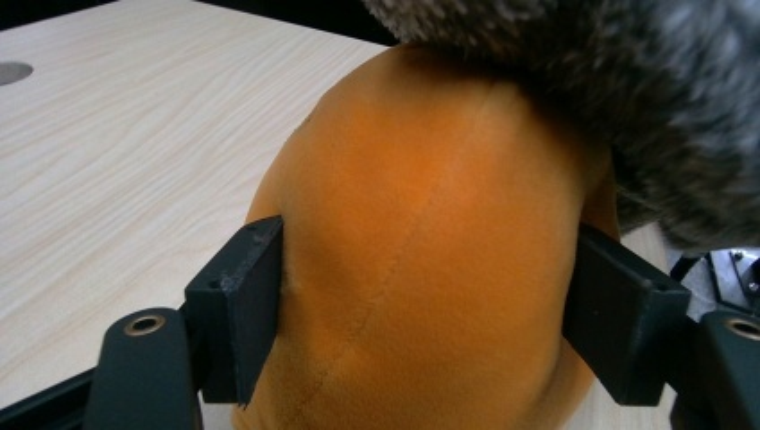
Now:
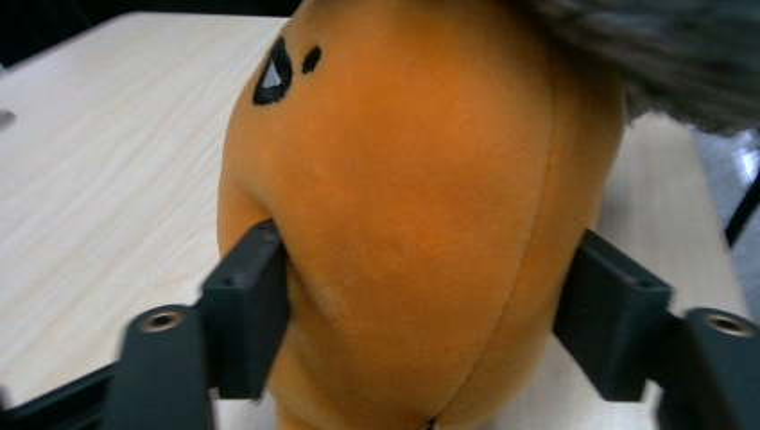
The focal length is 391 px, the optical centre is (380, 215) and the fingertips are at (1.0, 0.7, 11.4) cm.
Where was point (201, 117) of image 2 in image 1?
[225, 104]
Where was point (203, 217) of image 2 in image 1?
[224, 197]
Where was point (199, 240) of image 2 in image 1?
[219, 218]
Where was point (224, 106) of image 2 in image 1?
[248, 98]
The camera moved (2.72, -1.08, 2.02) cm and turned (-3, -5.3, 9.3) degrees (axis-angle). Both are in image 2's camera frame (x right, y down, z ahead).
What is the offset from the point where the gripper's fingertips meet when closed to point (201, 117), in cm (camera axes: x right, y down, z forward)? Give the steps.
In image 1: (225, 104)
Lens distortion: small
Without the rotation = (225, 104) rotated by (3, 5.3, -9.3) degrees = (246, 109)
Parallax in x = 246 - 201 = 45 px
Pixels from centre = 246 - 380 = -134 px
Depth = (focal length * move right - pixels from centre * move ahead) / parallax = (391 * 2.72 - (-134) * 2.02) / 45 = (1063.52 - (-270.68)) / 45 = 1334.2 / 45 = 29.6 cm
Right of the camera = (x - centre x) * depth / focal length = (201 - 380) * 29.6 / 391 = -13.6 cm
Down from the camera = (y - centre y) * depth / focal length = (117 - 215) * 29.6 / 391 = -7.4 cm
Offset = (right, down, depth) - fingertips = (-13.6, -7.4, 29.6) - (1.0, 0.7, 11.4) = (-14.6, -8.1, 18.2) cm
Between the fingers? no
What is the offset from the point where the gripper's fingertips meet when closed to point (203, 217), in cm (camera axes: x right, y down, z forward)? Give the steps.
In image 1: (224, 197)
Lens distortion: small
Without the rotation = (224, 197) rotated by (3, 5.3, -9.3) degrees = (262, 199)
Parallax in x = 262 - 203 = 59 px
Pixels from centre = 262 - 380 = -118 px
Depth = (focal length * move right - pixels from centre * move ahead) / parallax = (391 * 2.72 - (-118) * 2.02) / 59 = (1063.52 - (-238.36)) / 59 = 1301.88 / 59 = 22.1 cm
Right of the camera = (x - centre x) * depth / focal length = (203 - 380) * 22.1 / 391 = -10.0 cm
Down from the camera = (y - centre y) * depth / focal length = (217 - 215) * 22.1 / 391 = 0.1 cm
Offset = (right, down, depth) - fingertips = (-10.0, 0.1, 22.1) - (1.0, 0.7, 11.4) = (-11.0, -0.6, 10.7) cm
Between the fingers? no
